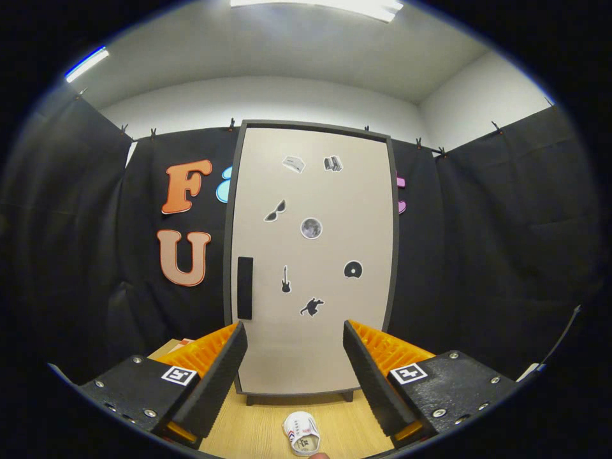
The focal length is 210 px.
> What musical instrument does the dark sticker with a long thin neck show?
A guitar
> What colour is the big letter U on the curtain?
The letter U is a peachy pink colour.
> What is the distance between the camera and the shoe cabinet @ (311, 262), in cm?
about 43.8 cm
> The spot at (413, 272) further away than the spot at (259, 150)? Write 1 for yes and 0 for no.
1
> Please report the distance between the lens and the black vertical handle @ (245, 288). (in cm)
about 40.8 cm
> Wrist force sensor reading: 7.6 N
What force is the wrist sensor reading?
7.6 N
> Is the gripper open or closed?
The gripper is open.
